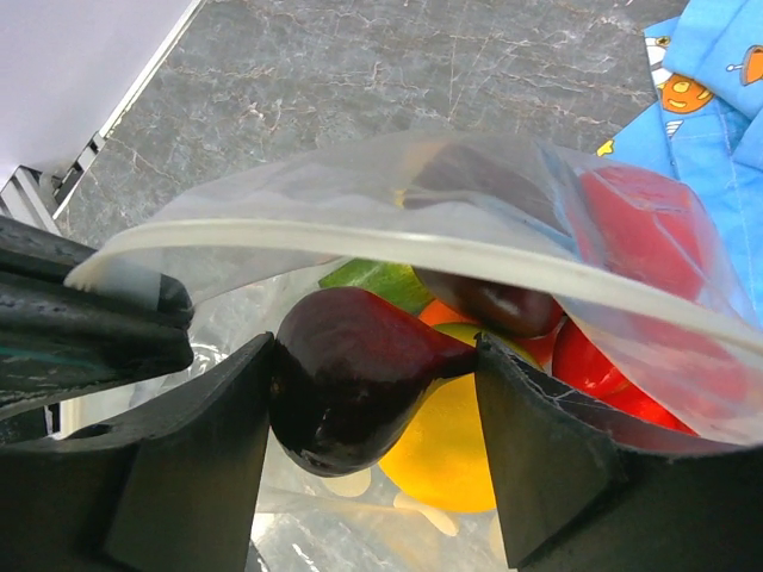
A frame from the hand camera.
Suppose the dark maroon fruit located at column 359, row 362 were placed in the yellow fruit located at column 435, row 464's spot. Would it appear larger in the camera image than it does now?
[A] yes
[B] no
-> B
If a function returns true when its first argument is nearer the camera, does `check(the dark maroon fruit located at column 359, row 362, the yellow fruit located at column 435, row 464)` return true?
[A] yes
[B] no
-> A
